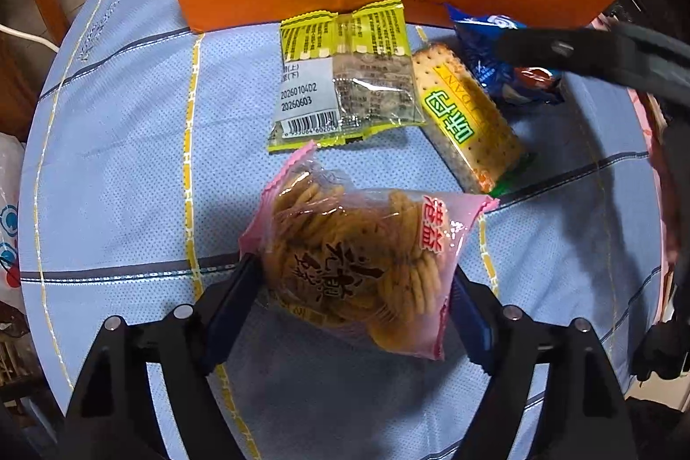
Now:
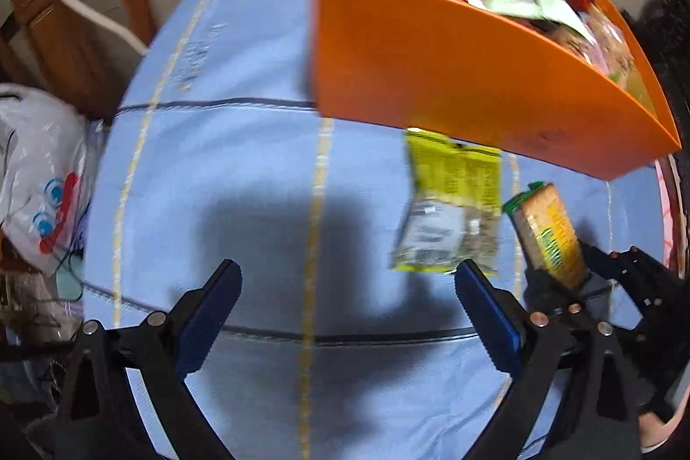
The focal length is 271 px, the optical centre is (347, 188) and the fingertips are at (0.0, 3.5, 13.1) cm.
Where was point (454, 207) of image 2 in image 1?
[317, 60]
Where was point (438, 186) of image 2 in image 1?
[298, 48]
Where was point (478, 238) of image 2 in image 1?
[363, 86]
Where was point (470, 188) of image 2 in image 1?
[343, 37]
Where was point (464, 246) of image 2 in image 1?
[346, 98]
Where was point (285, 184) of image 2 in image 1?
[162, 100]
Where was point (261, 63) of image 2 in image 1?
[148, 14]
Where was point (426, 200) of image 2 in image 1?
[285, 65]
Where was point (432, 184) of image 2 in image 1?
[292, 49]
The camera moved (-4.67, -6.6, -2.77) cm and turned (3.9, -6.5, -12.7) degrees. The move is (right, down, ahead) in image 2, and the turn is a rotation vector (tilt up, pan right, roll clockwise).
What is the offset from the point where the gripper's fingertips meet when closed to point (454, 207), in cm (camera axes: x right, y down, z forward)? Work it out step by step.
In image 1: (317, 60)
Lens distortion: too large to triangulate
Depth by eye ≈ 15.7 cm
Right of the camera ≈ 6.6 cm
Down from the camera ≈ 1.2 cm
From the fingertips = (right, down, depth) − fingertips = (6.6, 1.2, 15.7) − (0.0, 3.5, 13.1) = (6.6, -2.3, 2.6) cm
Between the fingers? no
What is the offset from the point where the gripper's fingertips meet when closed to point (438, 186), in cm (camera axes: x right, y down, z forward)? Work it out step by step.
In image 1: (298, 48)
Lens distortion: too large to triangulate
Depth by eye ≈ 16.4 cm
Right of the camera ≈ 5.7 cm
Down from the camera ≈ -0.2 cm
From the fingertips = (right, down, depth) − fingertips = (5.7, -0.2, 16.4) − (0.0, 3.5, 13.1) = (5.7, -3.7, 3.3) cm
Between the fingers? no
